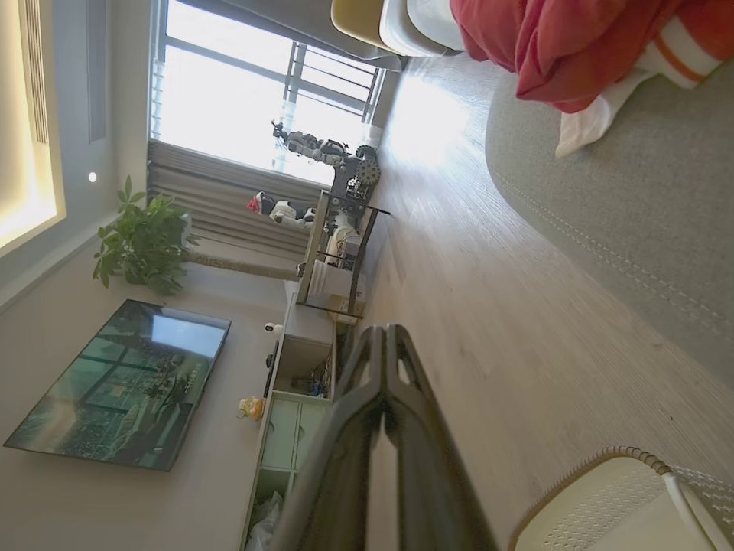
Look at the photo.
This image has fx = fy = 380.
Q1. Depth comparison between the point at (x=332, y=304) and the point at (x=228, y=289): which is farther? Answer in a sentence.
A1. Out of the point at (x=332, y=304) and the point at (x=228, y=289), the one further from the camera is the point at (x=228, y=289).

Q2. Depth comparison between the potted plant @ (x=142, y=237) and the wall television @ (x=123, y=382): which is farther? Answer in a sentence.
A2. Out of the potted plant @ (x=142, y=237) and the wall television @ (x=123, y=382), the one further from the camera is the potted plant.

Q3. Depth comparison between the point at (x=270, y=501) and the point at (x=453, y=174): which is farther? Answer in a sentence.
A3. Out of the point at (x=270, y=501) and the point at (x=453, y=174), the one further from the camera is the point at (x=270, y=501).

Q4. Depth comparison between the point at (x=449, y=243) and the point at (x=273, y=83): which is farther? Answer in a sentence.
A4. Out of the point at (x=449, y=243) and the point at (x=273, y=83), the one further from the camera is the point at (x=273, y=83).

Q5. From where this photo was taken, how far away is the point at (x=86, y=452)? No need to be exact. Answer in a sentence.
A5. The point at (x=86, y=452) lies at roughly 1.9 m from the camera.

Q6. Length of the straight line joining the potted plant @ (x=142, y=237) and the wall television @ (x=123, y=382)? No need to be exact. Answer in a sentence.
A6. The real-world distance between the potted plant @ (x=142, y=237) and the wall television @ (x=123, y=382) is approximately 1.3 m.

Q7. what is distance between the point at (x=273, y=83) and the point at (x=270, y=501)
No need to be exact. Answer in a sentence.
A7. The Euclidean distance from the point at (x=273, y=83) to the point at (x=270, y=501) measures 3.5 m.

